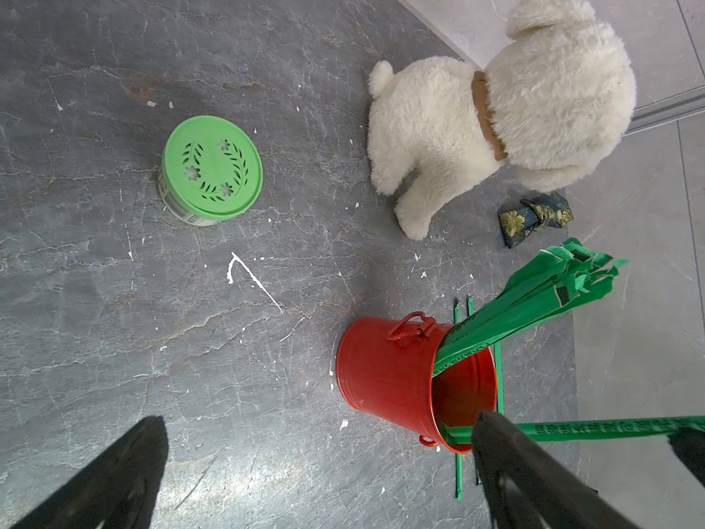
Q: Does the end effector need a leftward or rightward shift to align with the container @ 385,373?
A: right
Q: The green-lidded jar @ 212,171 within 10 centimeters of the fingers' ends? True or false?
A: False
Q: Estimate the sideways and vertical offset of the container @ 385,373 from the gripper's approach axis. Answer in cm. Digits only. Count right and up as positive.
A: [5.4, -11.7]
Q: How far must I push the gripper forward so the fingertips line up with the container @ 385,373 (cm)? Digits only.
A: 13.6
